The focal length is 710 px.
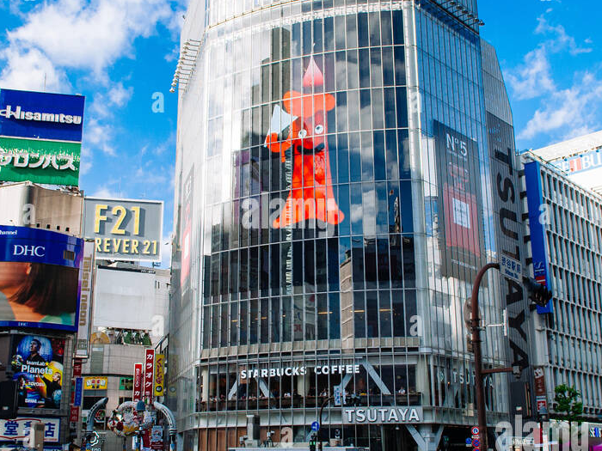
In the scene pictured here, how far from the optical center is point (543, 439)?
186ft

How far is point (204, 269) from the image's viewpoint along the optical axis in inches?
2481

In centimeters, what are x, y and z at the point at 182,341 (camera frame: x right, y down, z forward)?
(-1206, 1185, 7173)

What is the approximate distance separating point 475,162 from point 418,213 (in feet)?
33.7

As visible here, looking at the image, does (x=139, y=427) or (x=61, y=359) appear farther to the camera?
(x=61, y=359)

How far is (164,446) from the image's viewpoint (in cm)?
5303

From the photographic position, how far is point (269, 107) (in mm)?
63274

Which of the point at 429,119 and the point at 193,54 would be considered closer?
the point at 429,119

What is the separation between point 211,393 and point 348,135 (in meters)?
24.7

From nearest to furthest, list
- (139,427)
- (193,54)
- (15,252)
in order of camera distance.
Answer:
(139,427)
(15,252)
(193,54)

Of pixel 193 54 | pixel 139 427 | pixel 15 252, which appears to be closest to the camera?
pixel 139 427

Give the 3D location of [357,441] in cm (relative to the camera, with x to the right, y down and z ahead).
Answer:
(432, 1659, 5371)

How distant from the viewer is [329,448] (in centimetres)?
4512

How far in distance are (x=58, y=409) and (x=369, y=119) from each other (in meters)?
39.3

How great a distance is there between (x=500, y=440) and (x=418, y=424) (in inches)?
318

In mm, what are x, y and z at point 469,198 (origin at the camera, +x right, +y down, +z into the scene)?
(14969, -2414, 63255)

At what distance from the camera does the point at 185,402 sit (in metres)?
66.3

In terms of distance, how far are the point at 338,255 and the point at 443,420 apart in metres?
15.3

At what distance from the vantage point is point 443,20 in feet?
219

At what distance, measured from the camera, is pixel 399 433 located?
54.0m

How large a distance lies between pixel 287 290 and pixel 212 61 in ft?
78.2

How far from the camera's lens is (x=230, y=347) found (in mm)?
59422
